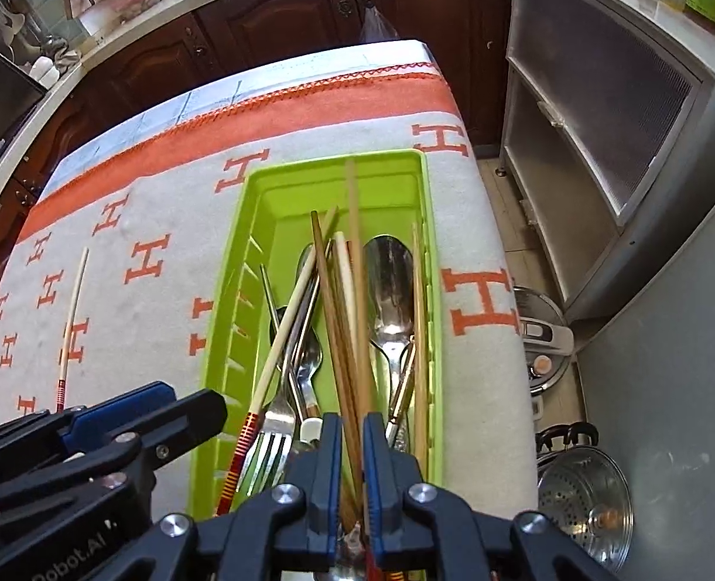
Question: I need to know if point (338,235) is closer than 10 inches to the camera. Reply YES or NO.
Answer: YES

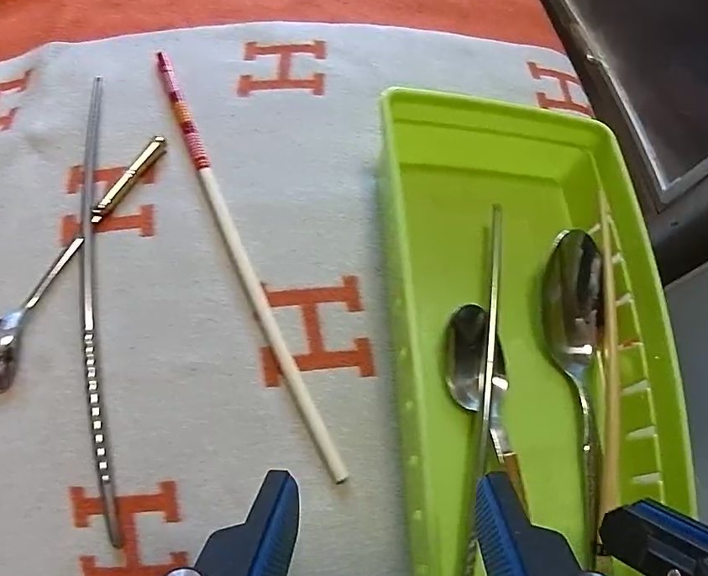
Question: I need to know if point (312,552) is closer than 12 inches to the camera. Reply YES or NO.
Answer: YES

